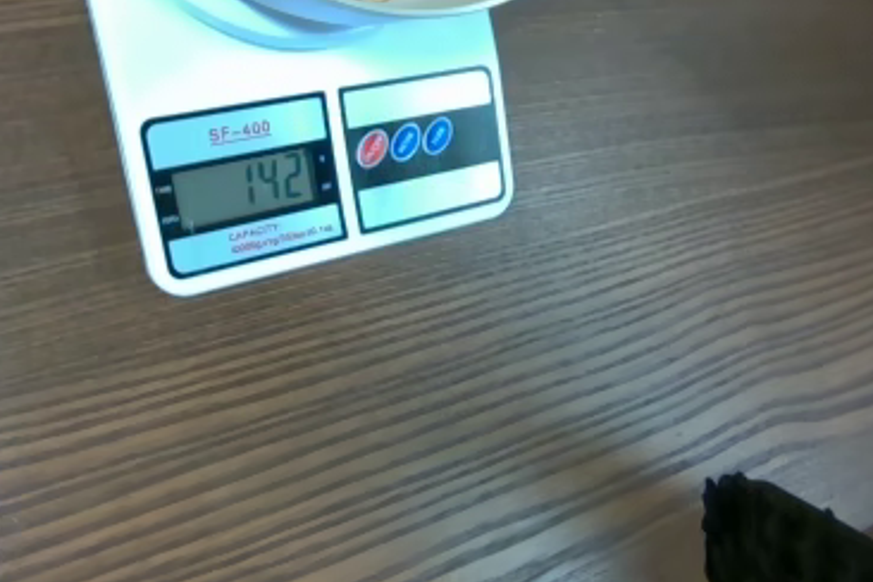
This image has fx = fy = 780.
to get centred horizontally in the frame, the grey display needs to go right.
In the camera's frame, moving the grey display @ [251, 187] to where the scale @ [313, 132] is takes 0.021 m right, 0.020 m up and 0.007 m forward.
